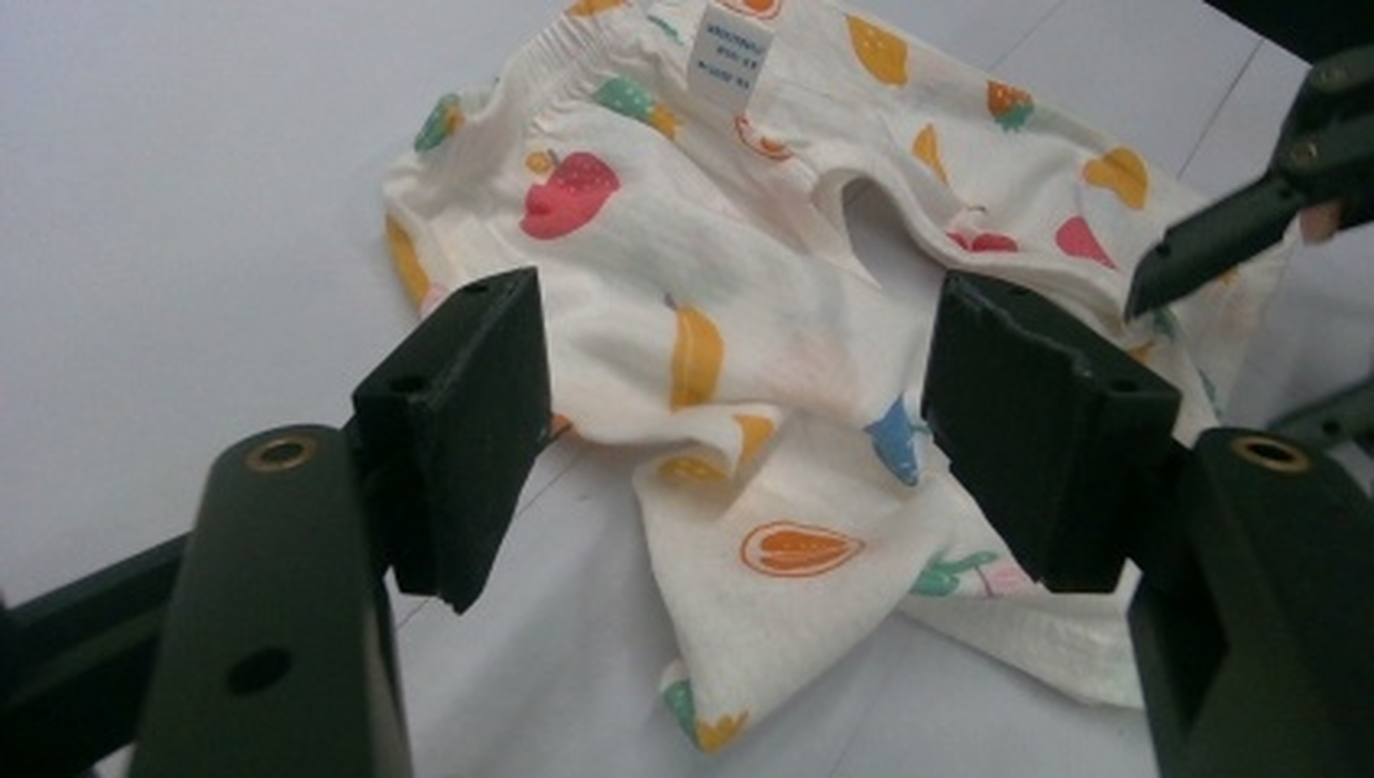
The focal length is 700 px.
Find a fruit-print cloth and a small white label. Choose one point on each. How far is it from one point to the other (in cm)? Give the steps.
Fruit-print cloth: pixel (737, 351), depth ≈ 18.2 cm
Small white label: pixel (730, 43), depth ≈ 19.9 cm
Difference in the image plane ≈ 8.9 cm
Depth difference = 19.9 − 18.2 = 1.7 cm
Straight-line distance = √(difference in the image plane² + depth difference²) = √(8.9² + 1.7²) = 9.1 cm
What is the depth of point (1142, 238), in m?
0.27
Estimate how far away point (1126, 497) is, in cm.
8.2
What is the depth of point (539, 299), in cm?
10.8
